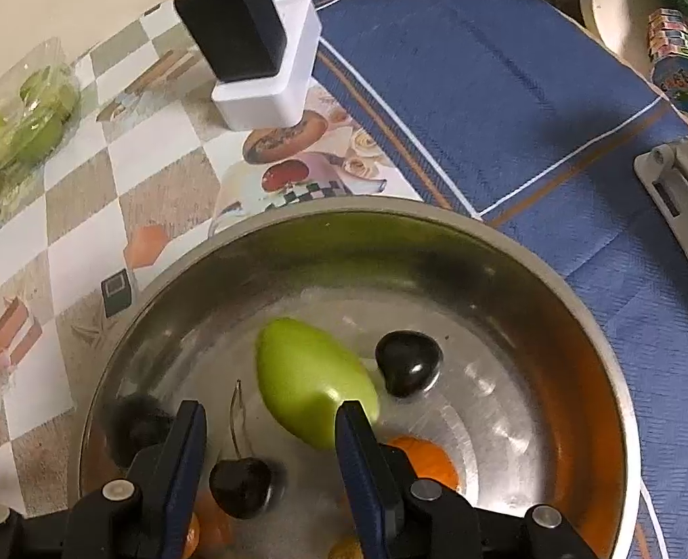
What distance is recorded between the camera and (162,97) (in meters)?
0.28

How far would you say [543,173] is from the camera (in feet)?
0.65

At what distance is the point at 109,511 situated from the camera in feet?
0.20

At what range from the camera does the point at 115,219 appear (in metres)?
0.23

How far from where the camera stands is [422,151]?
214 millimetres

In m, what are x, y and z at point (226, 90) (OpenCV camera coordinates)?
(-0.065, -0.113, 0.220)

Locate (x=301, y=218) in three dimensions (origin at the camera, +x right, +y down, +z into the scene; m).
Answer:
(-0.017, -0.026, 0.172)

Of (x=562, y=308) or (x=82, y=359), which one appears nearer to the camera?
(x=562, y=308)

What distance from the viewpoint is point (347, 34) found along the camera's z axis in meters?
0.27

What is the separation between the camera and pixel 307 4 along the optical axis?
24.6cm

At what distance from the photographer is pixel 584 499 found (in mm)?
125

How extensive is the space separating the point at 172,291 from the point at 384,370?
0.318 feet

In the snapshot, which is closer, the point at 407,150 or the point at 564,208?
the point at 564,208

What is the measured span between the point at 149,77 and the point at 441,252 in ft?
0.92

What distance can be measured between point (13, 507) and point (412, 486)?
255 millimetres

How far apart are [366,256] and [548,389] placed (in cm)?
9.6

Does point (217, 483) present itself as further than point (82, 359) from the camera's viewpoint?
No

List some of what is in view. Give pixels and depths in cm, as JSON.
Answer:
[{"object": "cherry", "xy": [242, 484], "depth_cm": 14.4}]
